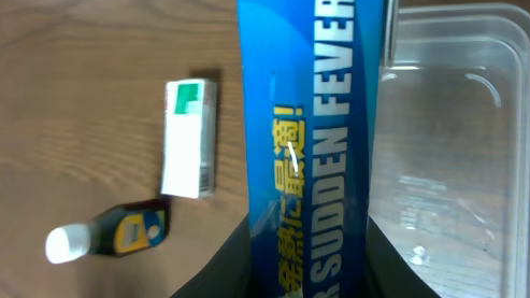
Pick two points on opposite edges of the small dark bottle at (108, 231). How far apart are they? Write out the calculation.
Physical span ≈ 4.2 cm
Endpoints: (105, 211), (112, 255)
Apparent span = sqrt((112 - 105)^2 + (255 - 211)^2) = 45 px
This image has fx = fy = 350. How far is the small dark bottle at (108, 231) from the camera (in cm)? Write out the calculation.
Depth = focal length * physical span / apparent span = 350 * 4.2 / 45 = 32.7 cm
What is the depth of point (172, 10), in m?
0.43
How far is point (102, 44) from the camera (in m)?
0.50
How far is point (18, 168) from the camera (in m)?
0.58
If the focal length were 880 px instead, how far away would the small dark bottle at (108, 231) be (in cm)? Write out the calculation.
Depth = focal length * physical span / apparent span = 880 * 4.2 / 45 = 82.1 cm
